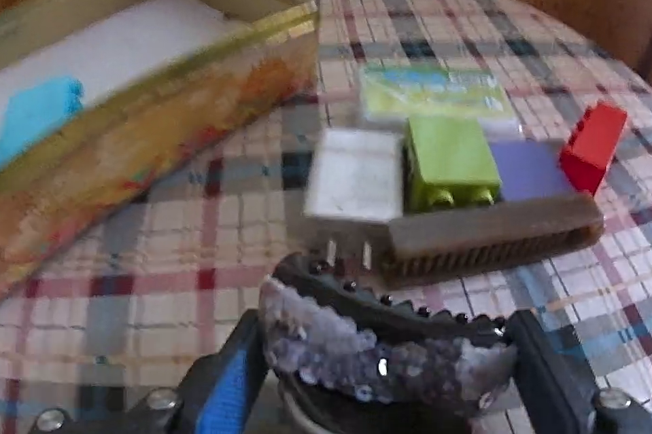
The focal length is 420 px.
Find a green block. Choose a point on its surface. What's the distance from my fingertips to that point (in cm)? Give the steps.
Where the fingertips would meet: at (387, 318), depth ≈ 13.1 cm
Green block: at (454, 172), depth ≈ 15.3 cm
Ahead = object depth − fingertip depth = 15.3 − 13.1 = 2.2 cm
Right of the fingertips ≈ 2.5 cm
Down from the fingertips ≈ -4.9 cm
Total distance = √(ahead² + right² + down²) = √(2.2² + 2.5² + (-4.9)²) = 5.9 cm
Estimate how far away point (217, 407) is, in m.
0.07
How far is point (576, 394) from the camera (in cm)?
7.6
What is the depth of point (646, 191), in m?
0.20
